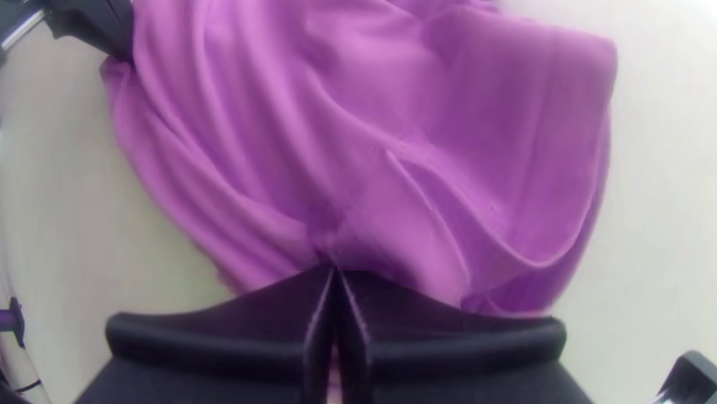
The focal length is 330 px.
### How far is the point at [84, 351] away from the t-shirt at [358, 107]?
28.2 cm

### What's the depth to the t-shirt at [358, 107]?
Its depth is about 10.9 cm.

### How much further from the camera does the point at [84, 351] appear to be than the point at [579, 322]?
5.8 cm.

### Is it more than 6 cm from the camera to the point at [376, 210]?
yes

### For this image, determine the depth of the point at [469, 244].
Roughly 9.4 cm.

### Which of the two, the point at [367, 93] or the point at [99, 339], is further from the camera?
That would be the point at [99, 339].

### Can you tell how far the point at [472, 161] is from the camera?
10.4 cm.

